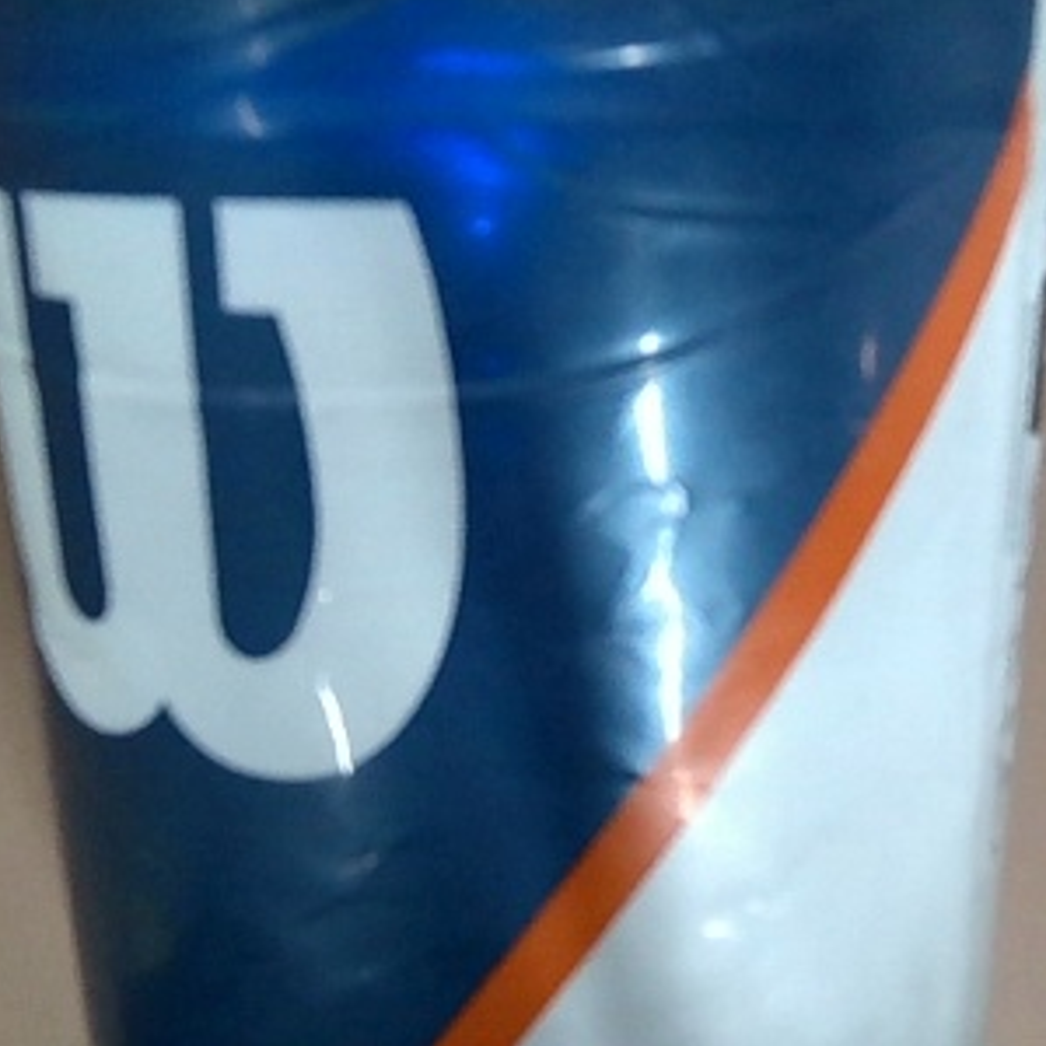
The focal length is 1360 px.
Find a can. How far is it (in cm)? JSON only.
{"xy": [554, 582], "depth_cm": 7.9}
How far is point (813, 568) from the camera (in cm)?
8.3
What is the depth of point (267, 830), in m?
0.082
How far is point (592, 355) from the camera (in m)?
0.076
